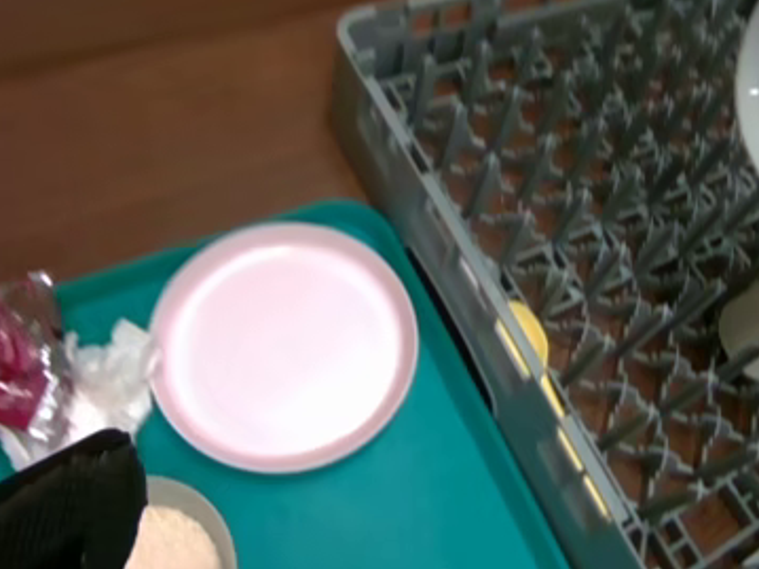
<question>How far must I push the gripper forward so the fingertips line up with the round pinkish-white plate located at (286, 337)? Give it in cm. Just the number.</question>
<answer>34.4</answer>
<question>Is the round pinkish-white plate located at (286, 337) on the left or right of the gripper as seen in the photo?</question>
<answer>left</answer>
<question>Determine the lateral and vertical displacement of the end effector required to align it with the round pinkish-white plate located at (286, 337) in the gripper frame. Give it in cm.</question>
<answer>left: 13.4 / down: 22.4</answer>
